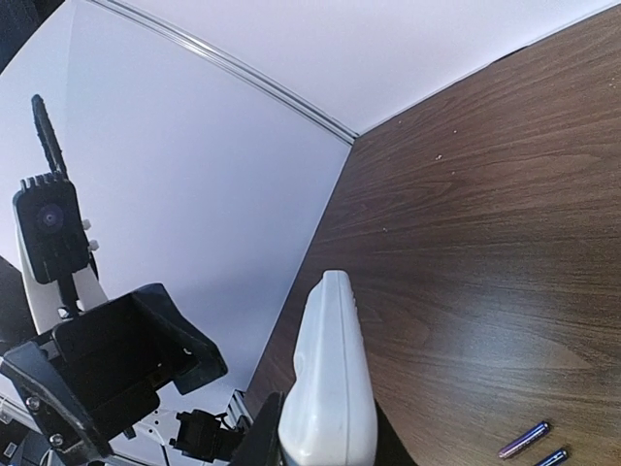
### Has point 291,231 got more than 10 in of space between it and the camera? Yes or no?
Yes.

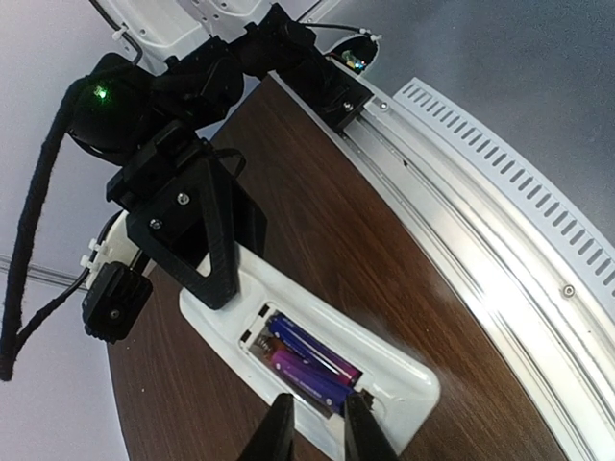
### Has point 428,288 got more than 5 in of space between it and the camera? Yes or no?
Yes.

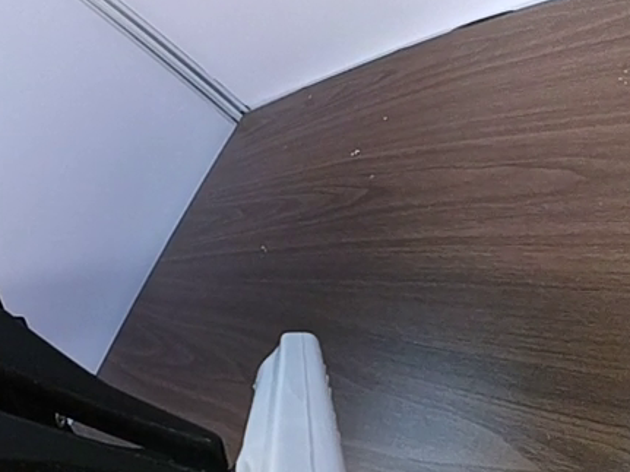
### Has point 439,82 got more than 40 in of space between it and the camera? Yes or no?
No.

